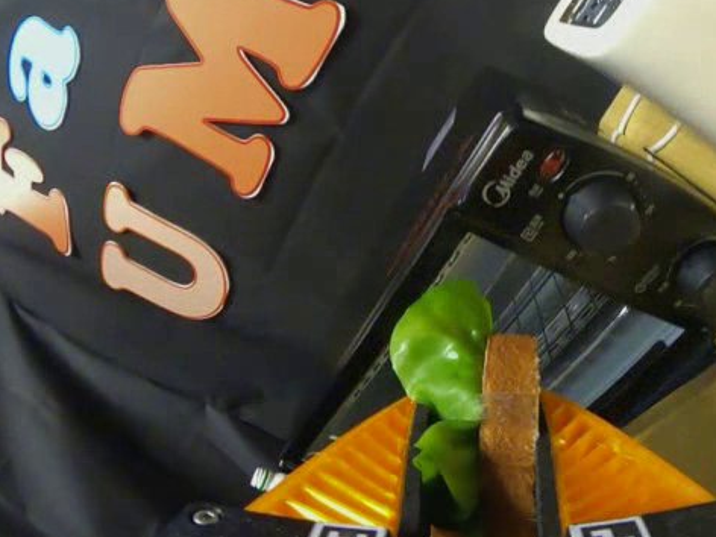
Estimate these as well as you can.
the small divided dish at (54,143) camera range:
Small divided dish not visible
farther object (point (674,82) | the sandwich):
Point (674,82)
